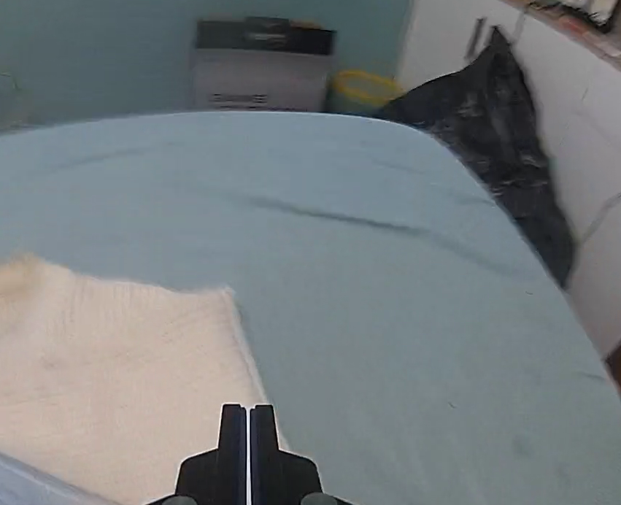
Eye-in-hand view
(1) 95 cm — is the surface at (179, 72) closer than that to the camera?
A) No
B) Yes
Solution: A
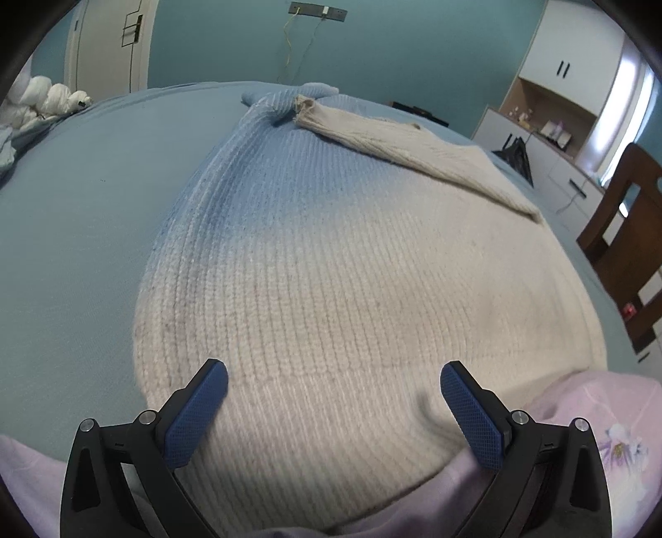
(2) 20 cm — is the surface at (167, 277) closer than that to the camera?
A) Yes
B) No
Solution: A
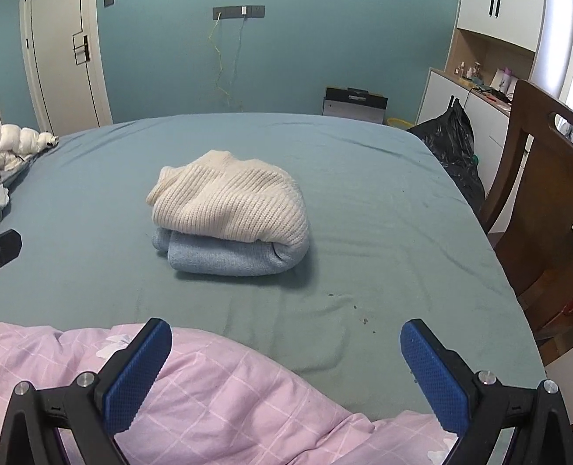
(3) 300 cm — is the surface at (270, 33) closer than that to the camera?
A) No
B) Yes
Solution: B
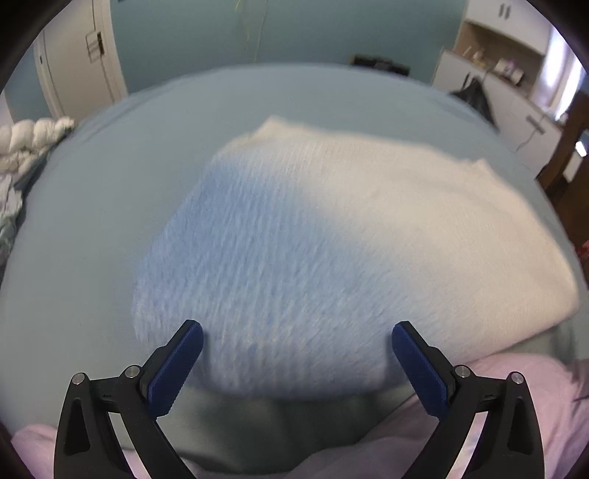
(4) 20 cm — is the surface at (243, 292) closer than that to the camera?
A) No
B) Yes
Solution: B
